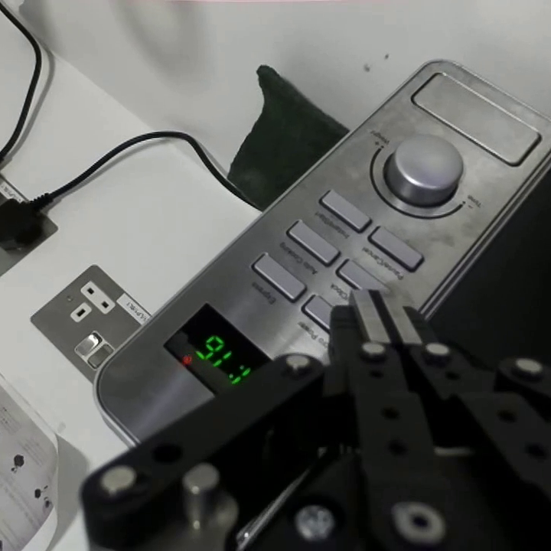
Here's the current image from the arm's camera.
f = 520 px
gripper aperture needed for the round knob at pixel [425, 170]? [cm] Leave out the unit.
3.1
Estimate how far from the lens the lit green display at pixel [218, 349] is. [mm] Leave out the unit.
199
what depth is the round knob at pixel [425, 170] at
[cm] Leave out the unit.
22.5
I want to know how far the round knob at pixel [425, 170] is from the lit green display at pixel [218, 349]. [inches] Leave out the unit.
4.6
